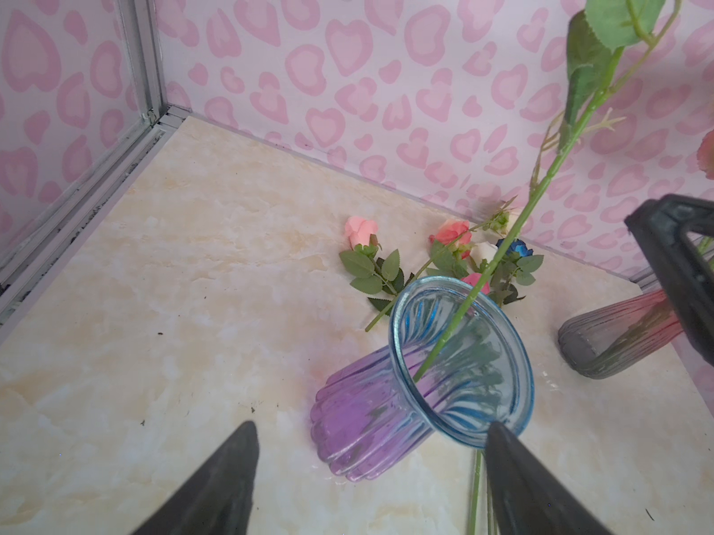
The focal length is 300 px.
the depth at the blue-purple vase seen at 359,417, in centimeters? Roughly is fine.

about 24 cm

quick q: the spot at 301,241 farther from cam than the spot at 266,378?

yes

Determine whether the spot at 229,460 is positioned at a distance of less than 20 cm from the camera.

yes

